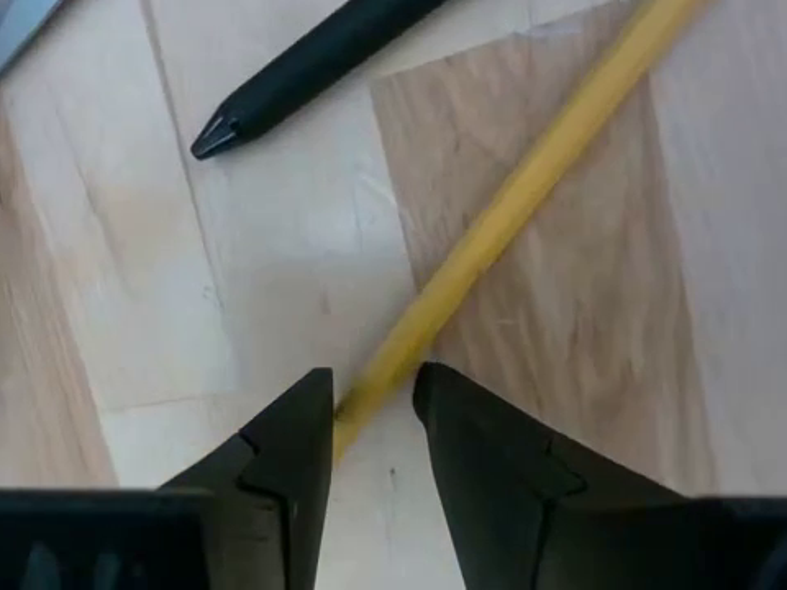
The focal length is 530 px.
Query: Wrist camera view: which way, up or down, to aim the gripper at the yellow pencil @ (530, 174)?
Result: Shift up, then it points at the yellow pencil @ (530, 174).
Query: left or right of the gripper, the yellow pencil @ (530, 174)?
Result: Right for the yellow pencil @ (530, 174).
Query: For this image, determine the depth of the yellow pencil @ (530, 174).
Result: About 8.2 cm.
